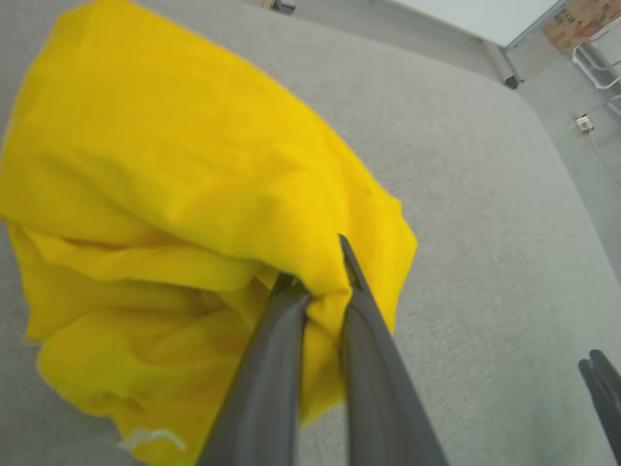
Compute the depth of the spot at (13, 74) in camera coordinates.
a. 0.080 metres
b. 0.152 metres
b

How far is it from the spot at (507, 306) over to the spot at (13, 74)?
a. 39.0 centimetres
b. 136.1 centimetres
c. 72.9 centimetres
a

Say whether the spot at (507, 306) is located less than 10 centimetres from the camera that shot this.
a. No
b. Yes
a

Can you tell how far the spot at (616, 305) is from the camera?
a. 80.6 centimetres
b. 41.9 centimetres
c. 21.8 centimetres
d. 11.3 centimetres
b

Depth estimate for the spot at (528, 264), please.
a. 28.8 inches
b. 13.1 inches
b

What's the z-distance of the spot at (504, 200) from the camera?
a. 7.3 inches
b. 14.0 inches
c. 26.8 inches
b

